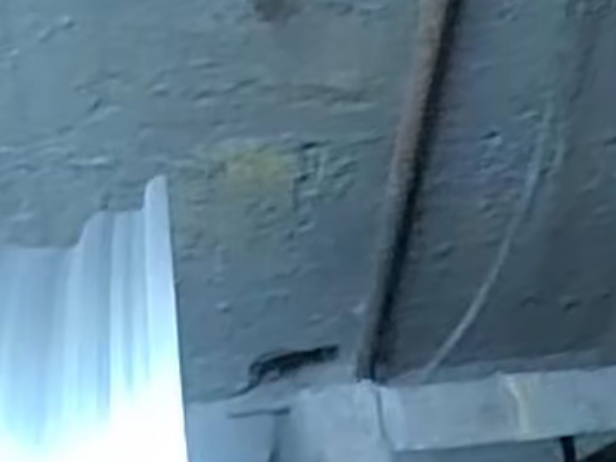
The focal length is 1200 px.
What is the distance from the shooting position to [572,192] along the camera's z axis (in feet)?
3.726

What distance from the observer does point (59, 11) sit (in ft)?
2.939

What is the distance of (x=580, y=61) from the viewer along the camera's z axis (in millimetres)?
996

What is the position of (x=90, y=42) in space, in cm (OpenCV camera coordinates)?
(-16.9, -14.7, 92.5)

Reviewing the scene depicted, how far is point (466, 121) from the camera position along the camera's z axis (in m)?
1.043

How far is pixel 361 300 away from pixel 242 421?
0.760 feet

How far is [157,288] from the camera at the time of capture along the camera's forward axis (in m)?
0.476

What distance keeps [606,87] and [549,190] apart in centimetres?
13.3

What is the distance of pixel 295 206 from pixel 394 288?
0.161m

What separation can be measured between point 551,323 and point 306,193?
0.356 m

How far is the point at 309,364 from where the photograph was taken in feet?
4.466

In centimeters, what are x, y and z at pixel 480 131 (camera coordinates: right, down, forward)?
(15.2, -8.7, 105.4)

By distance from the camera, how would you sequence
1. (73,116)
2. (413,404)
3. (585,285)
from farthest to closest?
(585,285)
(73,116)
(413,404)

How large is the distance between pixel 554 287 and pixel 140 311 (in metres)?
0.846

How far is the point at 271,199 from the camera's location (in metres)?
1.098

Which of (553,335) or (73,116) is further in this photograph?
(553,335)

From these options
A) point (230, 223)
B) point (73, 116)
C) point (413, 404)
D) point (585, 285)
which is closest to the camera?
point (413, 404)

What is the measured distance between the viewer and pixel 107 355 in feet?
1.521

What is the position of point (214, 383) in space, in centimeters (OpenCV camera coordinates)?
(-9.9, 16.2, 129.2)

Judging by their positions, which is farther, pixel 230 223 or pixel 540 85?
pixel 230 223

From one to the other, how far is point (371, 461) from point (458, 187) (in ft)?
1.389

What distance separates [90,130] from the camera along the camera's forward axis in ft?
3.302
